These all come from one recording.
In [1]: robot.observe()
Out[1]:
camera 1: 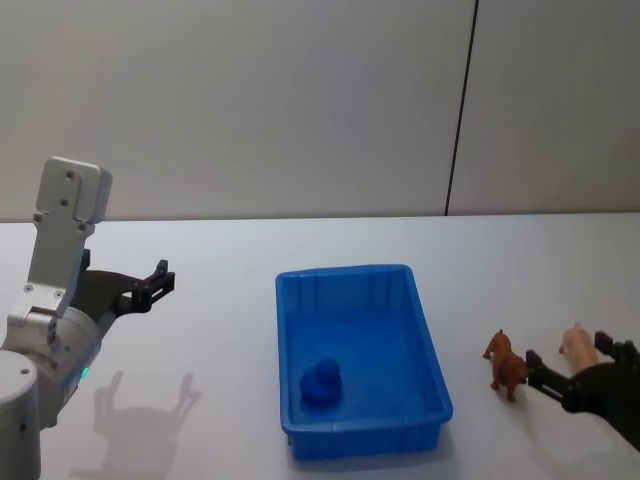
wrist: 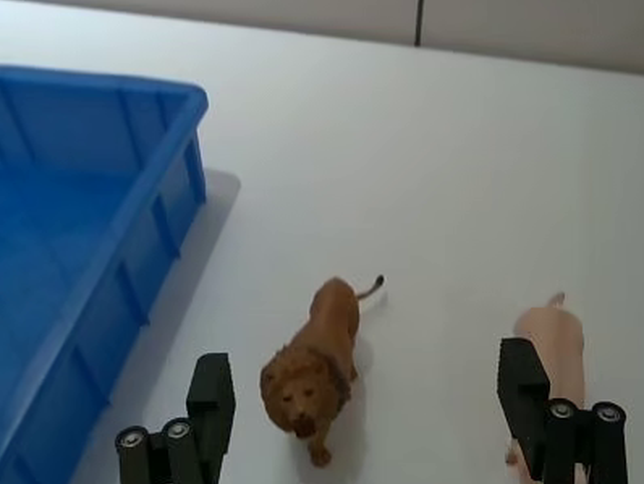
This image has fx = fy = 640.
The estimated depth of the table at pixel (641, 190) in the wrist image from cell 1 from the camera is 39.6 centimetres.
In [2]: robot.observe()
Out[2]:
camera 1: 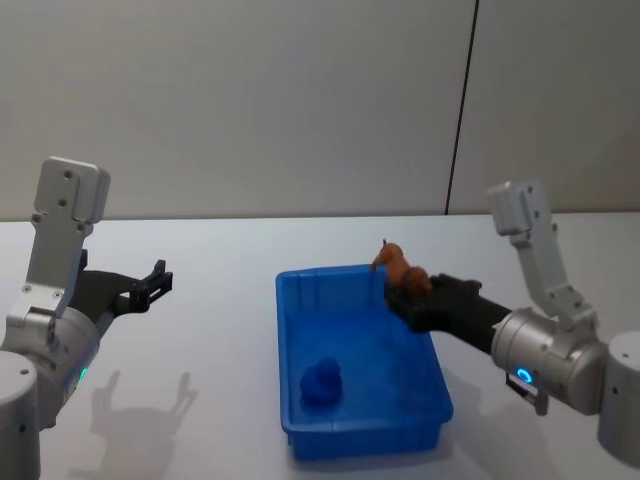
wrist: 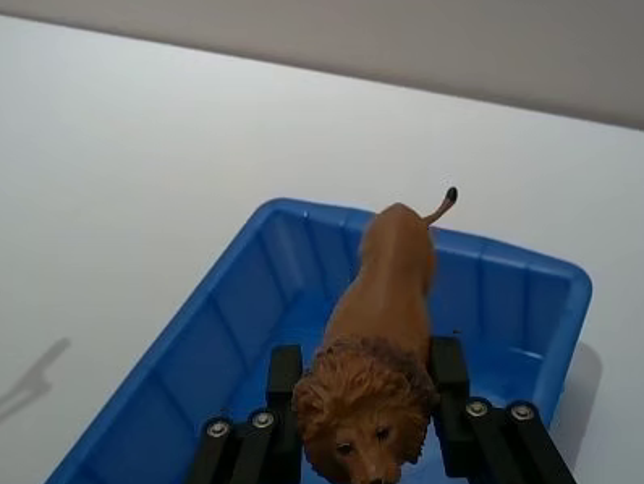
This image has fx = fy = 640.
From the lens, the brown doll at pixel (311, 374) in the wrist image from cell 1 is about 23.7 centimetres away.
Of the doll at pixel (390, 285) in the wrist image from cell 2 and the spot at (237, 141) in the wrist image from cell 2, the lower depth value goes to the doll at pixel (390, 285) in the wrist image from cell 2.
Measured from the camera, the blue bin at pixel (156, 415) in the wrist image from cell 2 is 30.8 centimetres away.
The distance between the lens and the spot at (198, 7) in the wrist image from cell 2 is 60.3 centimetres.
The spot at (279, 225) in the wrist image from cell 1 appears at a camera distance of 38.3 centimetres.
